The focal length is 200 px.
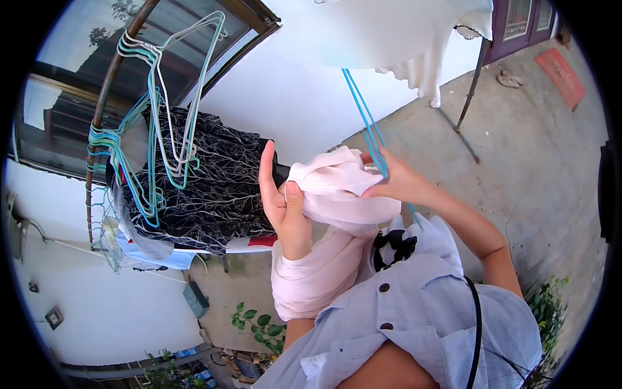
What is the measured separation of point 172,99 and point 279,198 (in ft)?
3.71

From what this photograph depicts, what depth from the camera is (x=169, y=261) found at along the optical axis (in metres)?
0.64

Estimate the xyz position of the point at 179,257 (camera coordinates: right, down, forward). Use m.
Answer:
(-0.522, 0.260, 0.642)

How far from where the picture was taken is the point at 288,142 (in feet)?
3.54

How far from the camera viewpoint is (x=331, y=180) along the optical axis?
214 mm

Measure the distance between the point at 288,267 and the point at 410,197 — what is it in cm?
21.1

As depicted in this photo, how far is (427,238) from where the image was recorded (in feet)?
1.27

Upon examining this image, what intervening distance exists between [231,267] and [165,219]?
5.898ft

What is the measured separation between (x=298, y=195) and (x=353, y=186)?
70 mm

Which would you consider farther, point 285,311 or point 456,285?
point 285,311

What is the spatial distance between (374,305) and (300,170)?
0.638 feet

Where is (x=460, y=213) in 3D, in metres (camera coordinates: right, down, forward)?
(0.241, 0.034, 0.251)

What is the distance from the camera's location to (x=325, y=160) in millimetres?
222

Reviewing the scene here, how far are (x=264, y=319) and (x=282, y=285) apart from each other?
29.19 inches

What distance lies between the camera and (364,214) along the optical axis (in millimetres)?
351

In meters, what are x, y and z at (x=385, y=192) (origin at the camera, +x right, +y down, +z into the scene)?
(0.112, 0.001, 0.281)

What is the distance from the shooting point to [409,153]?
129.6 centimetres

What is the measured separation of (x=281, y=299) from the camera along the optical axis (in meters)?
0.32

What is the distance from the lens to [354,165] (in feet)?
0.79
